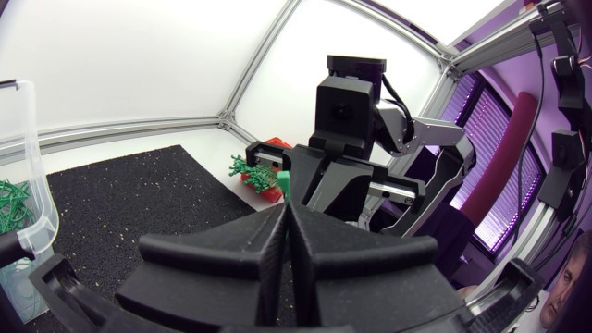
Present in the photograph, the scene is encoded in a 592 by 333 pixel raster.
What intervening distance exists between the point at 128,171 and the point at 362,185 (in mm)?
455

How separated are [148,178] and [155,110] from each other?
277 millimetres

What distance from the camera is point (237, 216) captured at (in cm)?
45.9

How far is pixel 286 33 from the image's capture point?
31.87 inches

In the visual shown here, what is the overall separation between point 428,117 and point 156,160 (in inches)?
36.25

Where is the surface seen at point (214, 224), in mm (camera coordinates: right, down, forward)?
(-152, 153, 400)

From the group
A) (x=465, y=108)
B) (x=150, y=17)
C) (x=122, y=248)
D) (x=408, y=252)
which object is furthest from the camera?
(x=465, y=108)

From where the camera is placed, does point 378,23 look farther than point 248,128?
No

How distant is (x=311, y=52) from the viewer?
2.605 feet

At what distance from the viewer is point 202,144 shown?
2.231ft

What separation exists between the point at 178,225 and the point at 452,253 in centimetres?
126.0

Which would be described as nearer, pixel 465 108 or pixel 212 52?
pixel 212 52

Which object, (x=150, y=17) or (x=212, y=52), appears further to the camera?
(x=212, y=52)

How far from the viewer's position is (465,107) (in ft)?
6.569

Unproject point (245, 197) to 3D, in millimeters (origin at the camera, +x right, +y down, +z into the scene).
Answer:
(-116, 129, 565)

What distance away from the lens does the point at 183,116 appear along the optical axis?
0.695 metres

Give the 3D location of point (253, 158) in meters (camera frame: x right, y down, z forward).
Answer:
(-0.032, 0.008, 0.202)

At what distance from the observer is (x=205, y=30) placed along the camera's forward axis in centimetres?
53.4

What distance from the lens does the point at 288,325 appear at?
0.266 meters

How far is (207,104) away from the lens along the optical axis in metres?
0.788

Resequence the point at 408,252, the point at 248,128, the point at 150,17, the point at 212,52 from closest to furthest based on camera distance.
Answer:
the point at 408,252
the point at 150,17
the point at 212,52
the point at 248,128

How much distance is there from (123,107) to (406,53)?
99.8 centimetres
